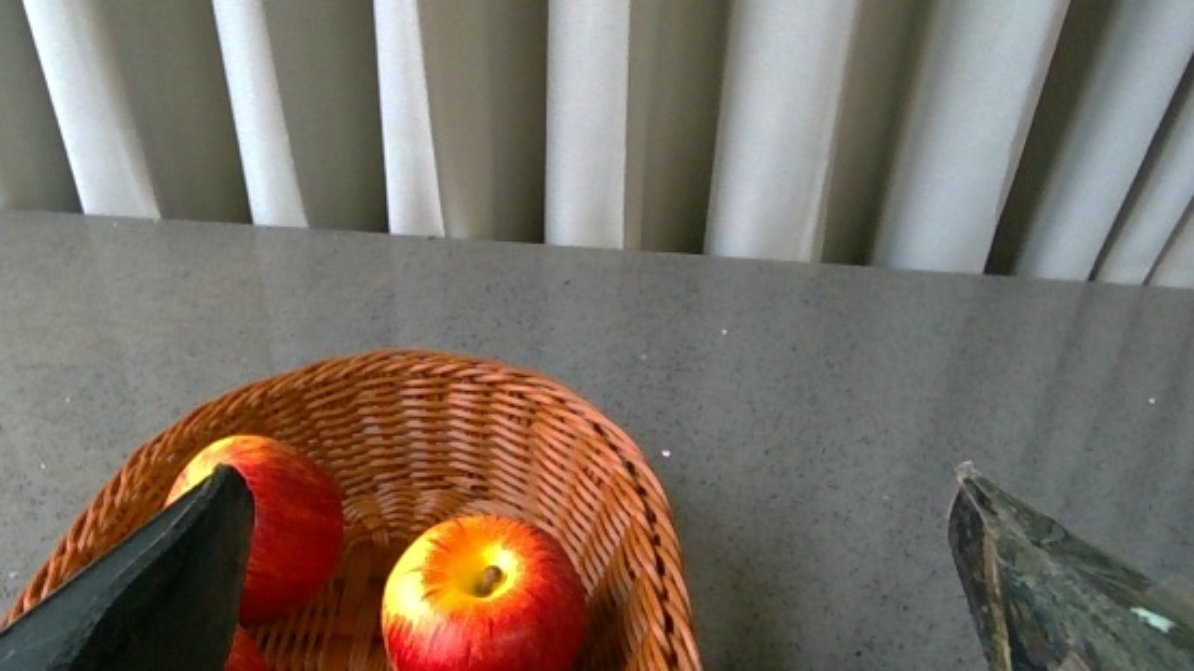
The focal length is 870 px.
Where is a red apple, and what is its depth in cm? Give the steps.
Pixel: (484, 605)
Opposite edges: (383, 622), (586, 622)
Apparent size = 586 - 383 = 203 px
Physical size ≈ 7.0 cm
Depth = focal length · physical size / apparent size = 870 · 7.0 / 203 = 30.0 cm
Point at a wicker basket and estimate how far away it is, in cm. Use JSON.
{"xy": [426, 434], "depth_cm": 43.4}
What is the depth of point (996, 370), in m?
0.55
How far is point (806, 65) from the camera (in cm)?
58.3
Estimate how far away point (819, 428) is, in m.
0.50
